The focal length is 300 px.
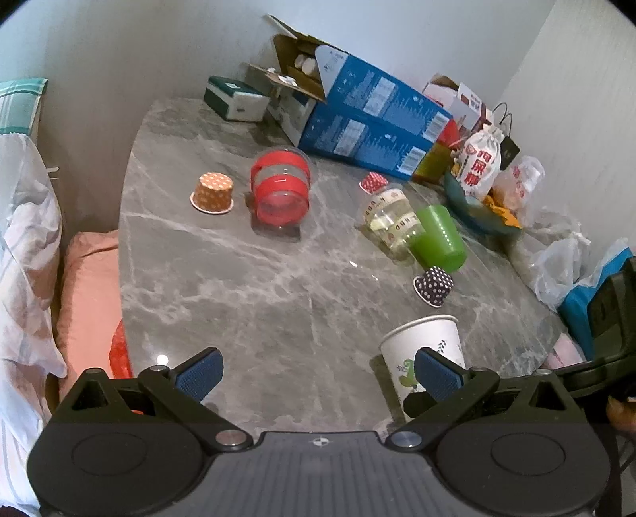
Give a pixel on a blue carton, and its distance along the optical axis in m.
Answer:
[378,119], 0.507 m

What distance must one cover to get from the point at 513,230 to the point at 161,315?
71.3cm

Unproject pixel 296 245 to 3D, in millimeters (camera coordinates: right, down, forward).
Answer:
(-22, -40, 316)

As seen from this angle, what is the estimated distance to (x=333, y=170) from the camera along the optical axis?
1.681ft

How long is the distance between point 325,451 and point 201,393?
78 mm

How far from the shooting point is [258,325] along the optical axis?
0.748 ft

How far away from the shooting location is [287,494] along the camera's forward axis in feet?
0.14

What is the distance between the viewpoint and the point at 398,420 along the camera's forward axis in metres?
0.22

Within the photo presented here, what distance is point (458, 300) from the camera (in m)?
0.38

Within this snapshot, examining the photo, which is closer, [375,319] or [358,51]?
[375,319]

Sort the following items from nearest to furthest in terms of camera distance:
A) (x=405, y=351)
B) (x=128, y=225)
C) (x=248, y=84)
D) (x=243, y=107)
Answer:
(x=405, y=351) < (x=128, y=225) < (x=243, y=107) < (x=248, y=84)

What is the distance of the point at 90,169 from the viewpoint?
1.761ft

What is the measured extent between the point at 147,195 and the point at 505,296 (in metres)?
0.59

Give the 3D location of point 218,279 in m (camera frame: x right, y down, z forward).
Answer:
(-0.084, -0.003, 0.241)

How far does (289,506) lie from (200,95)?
2.429 ft

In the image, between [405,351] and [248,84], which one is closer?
[405,351]

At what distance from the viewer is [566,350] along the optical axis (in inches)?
20.46

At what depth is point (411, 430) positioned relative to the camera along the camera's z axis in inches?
2.44
